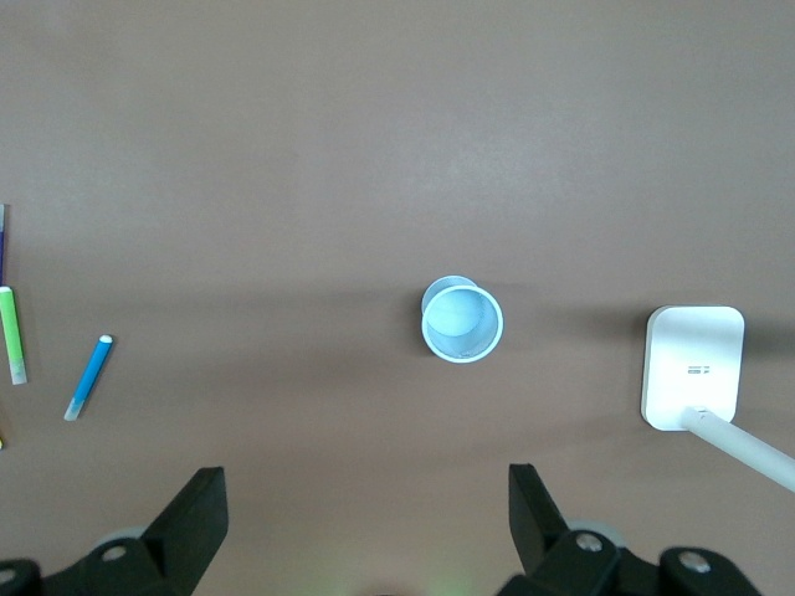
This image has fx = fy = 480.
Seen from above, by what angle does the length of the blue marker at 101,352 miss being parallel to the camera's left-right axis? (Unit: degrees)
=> 60
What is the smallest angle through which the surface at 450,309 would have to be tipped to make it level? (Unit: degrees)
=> 4
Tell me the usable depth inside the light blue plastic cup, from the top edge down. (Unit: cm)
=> 9
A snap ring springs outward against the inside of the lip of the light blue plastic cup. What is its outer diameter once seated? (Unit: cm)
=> 8
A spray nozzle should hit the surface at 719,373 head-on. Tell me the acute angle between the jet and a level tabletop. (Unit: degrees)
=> 88
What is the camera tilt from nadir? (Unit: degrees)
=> 9
